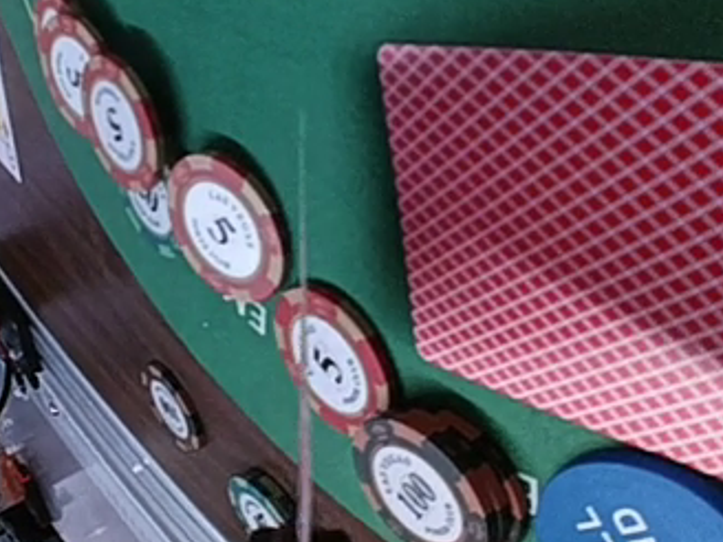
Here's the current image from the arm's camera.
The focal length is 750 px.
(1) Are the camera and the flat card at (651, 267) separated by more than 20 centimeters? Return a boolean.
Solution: false
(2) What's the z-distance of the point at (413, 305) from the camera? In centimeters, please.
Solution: Somewhere near 14.5 centimeters.
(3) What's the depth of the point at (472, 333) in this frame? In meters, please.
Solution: 0.135 meters from the camera.
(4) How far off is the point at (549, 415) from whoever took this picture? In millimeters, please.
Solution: Depth: 130 millimeters.
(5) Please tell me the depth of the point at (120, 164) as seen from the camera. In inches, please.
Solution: Around 7.9 inches.
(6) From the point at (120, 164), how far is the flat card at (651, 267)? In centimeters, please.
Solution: Roughly 15.0 centimeters in a straight line.
